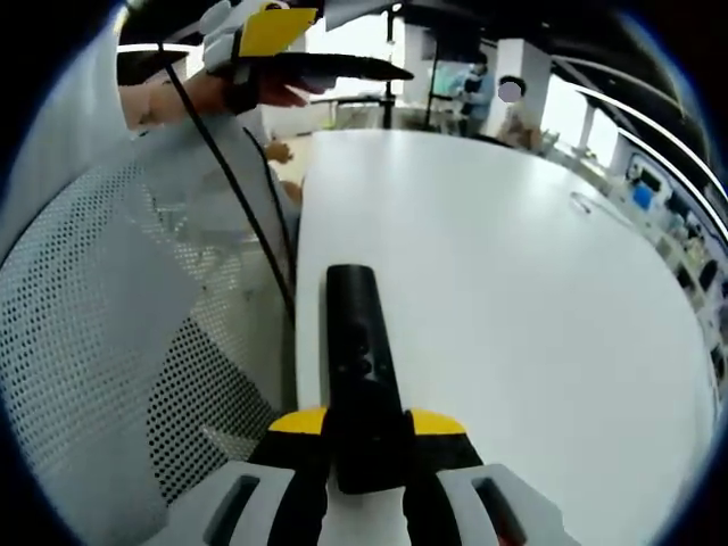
Query: I'd like the distance from the camera to the spot at x=451, y=109. Answer in centimeters.
Result: around 157.4 centimeters
Query: Assess if the spot at x=182, y=372 is at a larger distance from the camera than the white table at x=512, y=262.
Result: no
Query: How much extra distance from the camera does the spot at x=337, y=170 have compared with the long black remote control at x=362, y=364 in centimeters?
Result: around 24.0 centimeters
Query: Determine the distance from the white table at x=512, y=262 to the long black remote control at x=362, y=364. Answer in centimeters.
Result: around 19.7 centimeters
Query: What is the direct line distance between the spot at x=264, y=308 and the spot at x=491, y=283 in centimeters?
Result: around 20.0 centimeters
Query: When you look at this photo, can you tell me which of the two, the spot at x=408, y=138 or the spot at x=553, y=330, is positioned farther away from the camera that took it?
Result: the spot at x=408, y=138
Query: What depth does the camera see the spot at x=264, y=308 at in centimeters?
Result: around 19.2 centimeters
